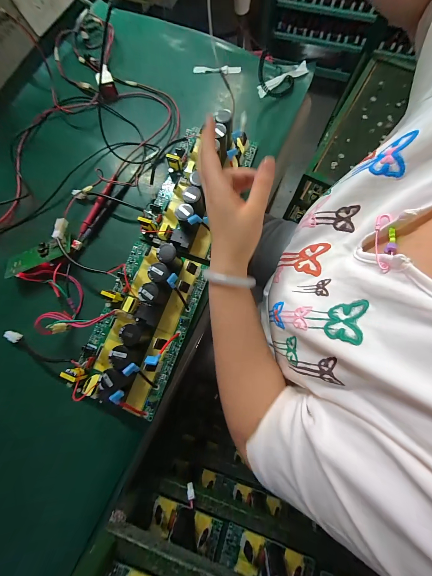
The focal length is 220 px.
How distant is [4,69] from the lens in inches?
15.55

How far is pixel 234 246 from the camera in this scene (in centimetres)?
23.2

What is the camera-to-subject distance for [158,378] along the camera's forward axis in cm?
33.9

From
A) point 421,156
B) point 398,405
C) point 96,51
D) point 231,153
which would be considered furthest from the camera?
point 96,51

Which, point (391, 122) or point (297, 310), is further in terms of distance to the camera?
point (391, 122)

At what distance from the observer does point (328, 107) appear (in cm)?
113.9

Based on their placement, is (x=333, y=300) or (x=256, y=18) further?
(x=256, y=18)

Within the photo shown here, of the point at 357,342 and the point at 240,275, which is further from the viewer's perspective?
the point at 240,275

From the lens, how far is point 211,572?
275 millimetres

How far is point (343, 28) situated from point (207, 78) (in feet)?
3.58

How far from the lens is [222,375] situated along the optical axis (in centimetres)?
26.6

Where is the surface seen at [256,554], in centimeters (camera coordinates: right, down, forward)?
(6.2, 41.3, 36.6)

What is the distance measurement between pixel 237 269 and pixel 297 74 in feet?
1.54

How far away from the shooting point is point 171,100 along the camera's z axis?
420 mm

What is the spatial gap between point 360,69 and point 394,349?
3.360 feet

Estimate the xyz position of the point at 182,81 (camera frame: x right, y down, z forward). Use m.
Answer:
(-0.070, -0.427, 0.444)

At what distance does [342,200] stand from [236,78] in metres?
0.40

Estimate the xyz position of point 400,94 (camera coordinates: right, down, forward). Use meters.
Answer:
(0.577, -0.608, 0.681)

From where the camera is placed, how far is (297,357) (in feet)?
0.74

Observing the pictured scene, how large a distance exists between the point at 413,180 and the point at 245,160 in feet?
0.89

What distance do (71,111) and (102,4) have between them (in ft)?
0.94

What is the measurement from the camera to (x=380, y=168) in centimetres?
20.9

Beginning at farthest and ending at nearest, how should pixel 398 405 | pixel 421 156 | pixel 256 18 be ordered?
pixel 256 18, pixel 421 156, pixel 398 405
